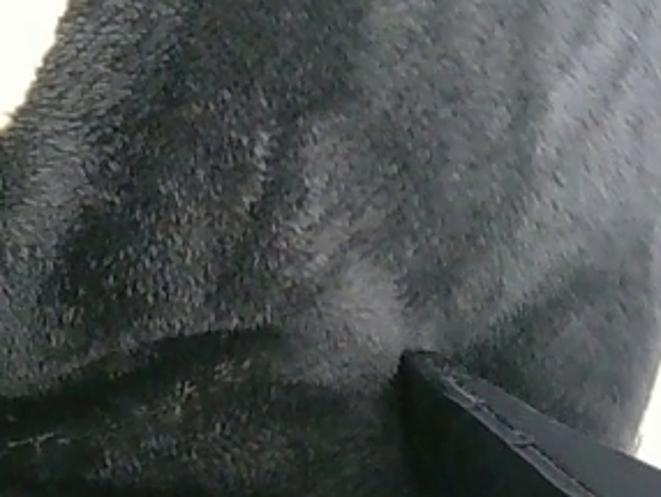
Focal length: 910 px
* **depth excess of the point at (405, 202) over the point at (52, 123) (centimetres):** 2.8
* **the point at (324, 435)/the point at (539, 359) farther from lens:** point at (539, 359)
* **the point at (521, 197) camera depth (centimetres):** 15.2
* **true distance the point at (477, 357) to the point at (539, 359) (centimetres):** 1.3
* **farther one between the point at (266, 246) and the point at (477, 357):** point at (477, 357)
